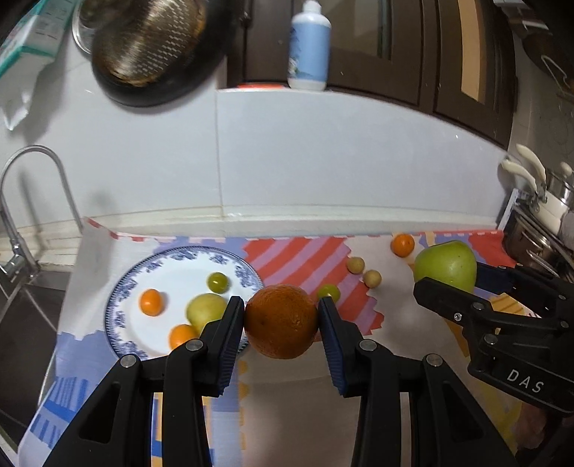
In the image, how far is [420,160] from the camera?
35.2cm

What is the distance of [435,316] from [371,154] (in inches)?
10.57

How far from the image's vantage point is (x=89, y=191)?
0.30 m

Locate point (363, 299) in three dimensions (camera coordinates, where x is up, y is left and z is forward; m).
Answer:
(-0.089, -0.105, 0.293)

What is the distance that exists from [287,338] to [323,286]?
0.19 m

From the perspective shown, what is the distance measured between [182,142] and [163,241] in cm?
16.6

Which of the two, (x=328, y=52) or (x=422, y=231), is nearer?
(x=328, y=52)

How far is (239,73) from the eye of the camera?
1.000 feet

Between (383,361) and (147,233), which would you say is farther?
(147,233)

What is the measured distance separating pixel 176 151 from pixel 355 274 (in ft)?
1.08

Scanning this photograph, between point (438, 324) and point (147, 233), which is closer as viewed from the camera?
point (438, 324)

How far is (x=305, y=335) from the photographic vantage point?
10.5cm

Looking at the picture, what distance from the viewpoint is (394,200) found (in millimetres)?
394

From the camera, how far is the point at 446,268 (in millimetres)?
121

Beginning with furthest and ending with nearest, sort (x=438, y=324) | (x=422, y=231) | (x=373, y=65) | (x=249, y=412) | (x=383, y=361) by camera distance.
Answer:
(x=422, y=231)
(x=373, y=65)
(x=438, y=324)
(x=249, y=412)
(x=383, y=361)

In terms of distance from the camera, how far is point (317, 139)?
0.32 meters

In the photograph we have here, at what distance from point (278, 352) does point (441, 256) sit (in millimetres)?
117

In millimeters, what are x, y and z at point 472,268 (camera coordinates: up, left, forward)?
(-22, -127, 117)

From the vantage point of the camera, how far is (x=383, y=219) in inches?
15.69

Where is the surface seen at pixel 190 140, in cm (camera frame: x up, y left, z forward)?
(13.9, 14.1, 29.6)

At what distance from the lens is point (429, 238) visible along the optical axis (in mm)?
416

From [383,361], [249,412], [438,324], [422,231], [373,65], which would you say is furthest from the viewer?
[422,231]

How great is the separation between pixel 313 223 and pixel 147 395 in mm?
351
